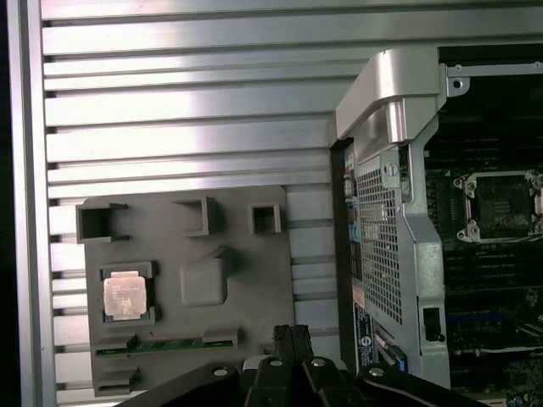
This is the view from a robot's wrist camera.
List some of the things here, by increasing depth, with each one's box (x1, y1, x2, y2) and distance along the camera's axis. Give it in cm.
silver computer case: [335, 47, 450, 387], 21.3 cm
silver CPU processor: [104, 271, 148, 321], 34.1 cm

